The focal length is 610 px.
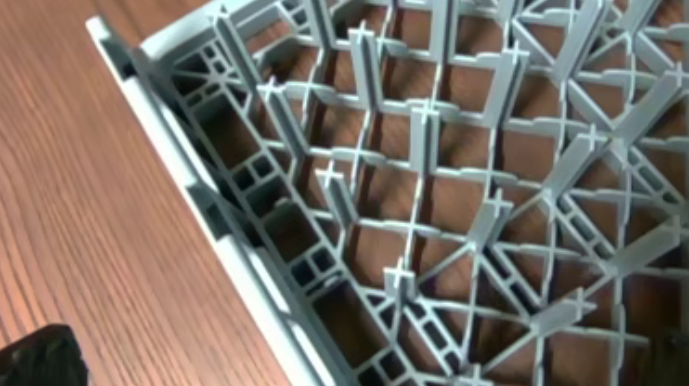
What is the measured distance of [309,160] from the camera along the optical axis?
36.4cm

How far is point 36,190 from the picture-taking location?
15.65 inches

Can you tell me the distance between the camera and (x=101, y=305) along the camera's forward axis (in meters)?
0.368

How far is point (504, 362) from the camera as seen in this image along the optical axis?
0.320 metres

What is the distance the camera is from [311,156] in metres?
0.364

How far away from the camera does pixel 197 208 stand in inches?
10.51

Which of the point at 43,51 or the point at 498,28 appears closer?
the point at 498,28

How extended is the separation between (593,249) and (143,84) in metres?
0.253

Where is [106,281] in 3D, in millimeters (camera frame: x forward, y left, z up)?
(372, 144, -53)

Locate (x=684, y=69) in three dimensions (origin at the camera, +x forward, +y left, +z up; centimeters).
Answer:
(36.2, -21.0, 7.6)

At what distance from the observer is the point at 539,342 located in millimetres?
318

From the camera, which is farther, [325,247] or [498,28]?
[498,28]

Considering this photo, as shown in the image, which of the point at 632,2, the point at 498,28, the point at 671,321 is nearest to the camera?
the point at 671,321

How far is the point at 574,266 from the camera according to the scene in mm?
331

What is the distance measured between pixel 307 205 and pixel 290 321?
10.4cm

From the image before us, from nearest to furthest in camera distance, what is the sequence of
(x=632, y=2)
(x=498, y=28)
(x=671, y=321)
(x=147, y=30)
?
(x=671, y=321)
(x=632, y=2)
(x=498, y=28)
(x=147, y=30)

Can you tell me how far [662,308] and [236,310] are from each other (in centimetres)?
23.5

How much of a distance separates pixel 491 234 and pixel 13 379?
0.269 m

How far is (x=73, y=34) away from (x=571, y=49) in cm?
34.0

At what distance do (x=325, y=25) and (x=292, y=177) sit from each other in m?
0.096

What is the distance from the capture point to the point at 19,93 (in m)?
0.422

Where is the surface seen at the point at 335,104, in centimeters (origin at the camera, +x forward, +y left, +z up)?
(37.7, 0.6, 5.6)
